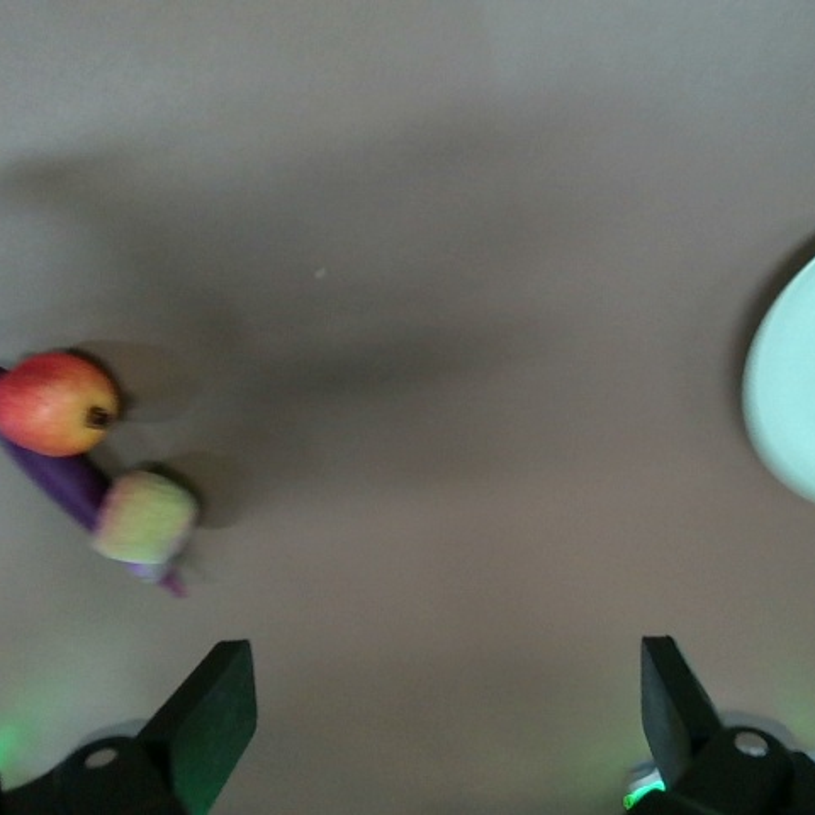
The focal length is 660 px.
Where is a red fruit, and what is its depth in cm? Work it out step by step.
Location: (51, 406)
Opposite edges: (25, 446), (84, 359)
Apparent span = √((84 − 25)² + (446 − 359)²) = 105 px
Real span ≈ 7.6 cm
Depth = focal length × real span ÷ apparent span = 660 × 7.6 ÷ 105 = 47.8 cm
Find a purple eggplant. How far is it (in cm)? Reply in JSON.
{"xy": [70, 479], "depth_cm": 53.6}
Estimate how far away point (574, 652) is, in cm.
60.1
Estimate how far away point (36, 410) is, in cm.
46.4
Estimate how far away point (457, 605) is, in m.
0.59
